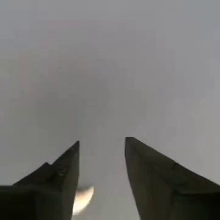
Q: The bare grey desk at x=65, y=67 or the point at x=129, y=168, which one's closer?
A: the point at x=129, y=168
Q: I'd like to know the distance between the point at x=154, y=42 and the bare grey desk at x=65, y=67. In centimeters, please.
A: 6.0cm
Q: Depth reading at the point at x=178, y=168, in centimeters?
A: 7.5cm
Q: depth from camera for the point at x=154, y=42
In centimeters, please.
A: 13.5cm
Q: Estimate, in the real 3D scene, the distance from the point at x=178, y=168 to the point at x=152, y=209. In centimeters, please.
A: 1.8cm
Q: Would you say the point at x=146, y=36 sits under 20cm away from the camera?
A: yes
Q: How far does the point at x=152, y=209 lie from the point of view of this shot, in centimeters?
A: 7.5cm
